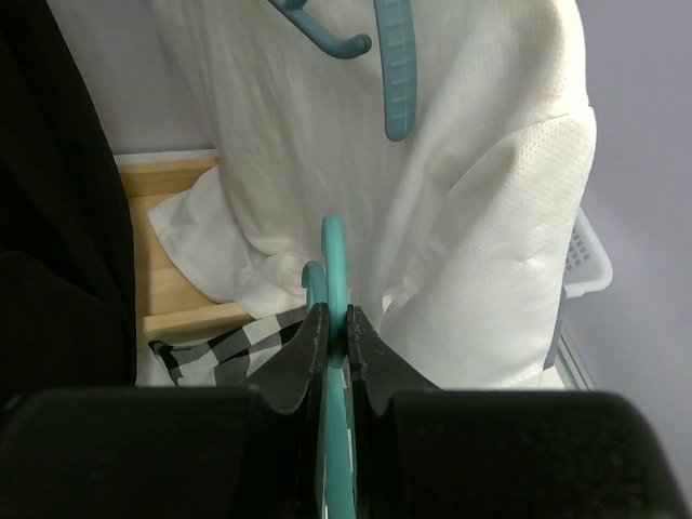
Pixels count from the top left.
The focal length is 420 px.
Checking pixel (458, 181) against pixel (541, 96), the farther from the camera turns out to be pixel (458, 181).
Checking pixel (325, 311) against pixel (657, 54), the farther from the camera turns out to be pixel (657, 54).
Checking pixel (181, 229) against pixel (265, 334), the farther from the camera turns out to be pixel (181, 229).
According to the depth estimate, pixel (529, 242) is 14.3 cm from the camera.
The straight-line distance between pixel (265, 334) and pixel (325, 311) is 35.1 cm.
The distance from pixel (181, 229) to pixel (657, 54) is 59.3 cm.
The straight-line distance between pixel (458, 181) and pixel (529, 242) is 3.6 cm.
